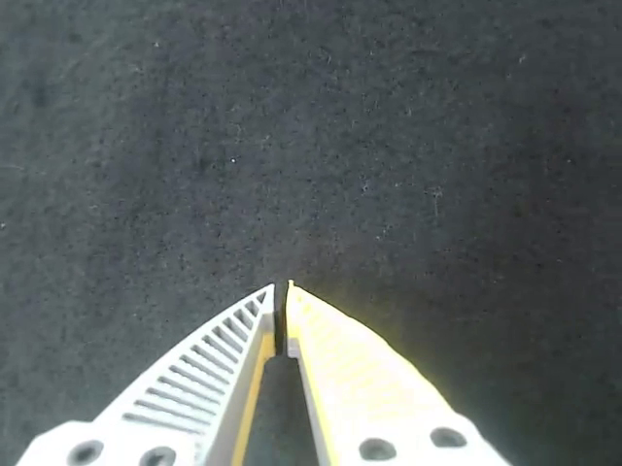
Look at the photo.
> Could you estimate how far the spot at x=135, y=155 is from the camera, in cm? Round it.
19cm.
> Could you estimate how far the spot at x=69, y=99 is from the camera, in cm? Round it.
20cm.
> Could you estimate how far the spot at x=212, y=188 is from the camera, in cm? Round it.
18cm.
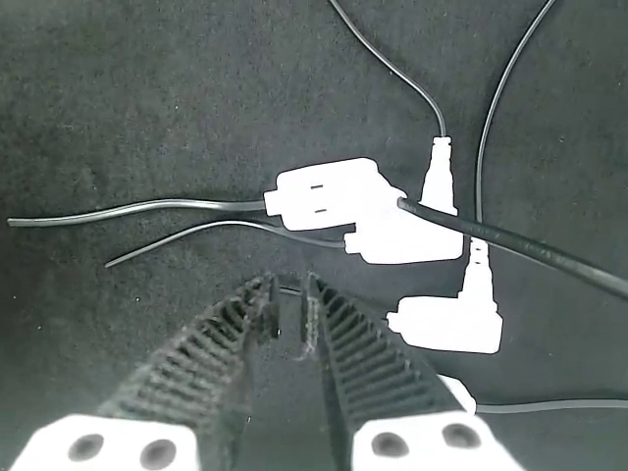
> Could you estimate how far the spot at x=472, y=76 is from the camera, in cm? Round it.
24cm.
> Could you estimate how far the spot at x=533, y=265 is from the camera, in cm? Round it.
27cm.
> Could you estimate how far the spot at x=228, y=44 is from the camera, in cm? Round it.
23cm.
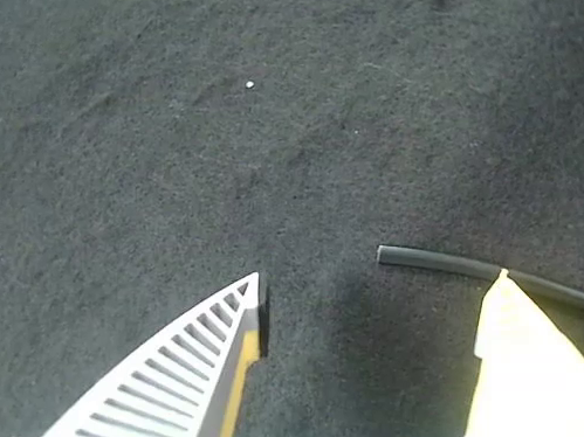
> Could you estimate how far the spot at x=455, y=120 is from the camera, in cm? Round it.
17cm.
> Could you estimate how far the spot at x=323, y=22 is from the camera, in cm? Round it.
20cm.
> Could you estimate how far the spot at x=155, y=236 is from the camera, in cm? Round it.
20cm.
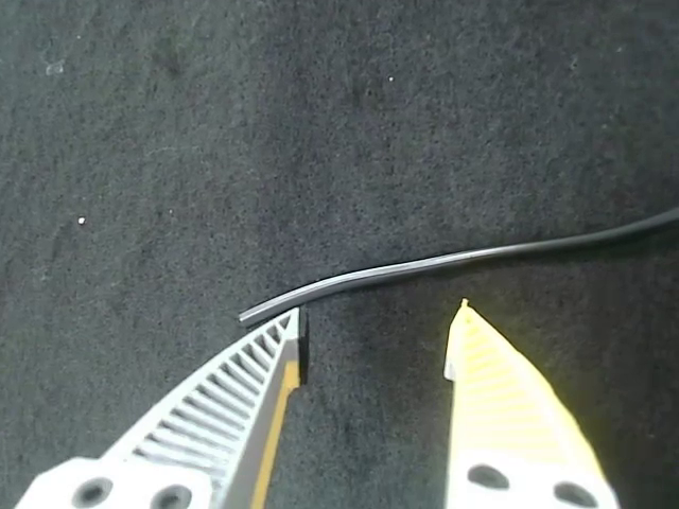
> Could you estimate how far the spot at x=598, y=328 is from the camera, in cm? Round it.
15cm.
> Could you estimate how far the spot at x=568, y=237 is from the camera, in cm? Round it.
15cm.
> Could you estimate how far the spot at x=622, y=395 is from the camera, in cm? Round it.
14cm.
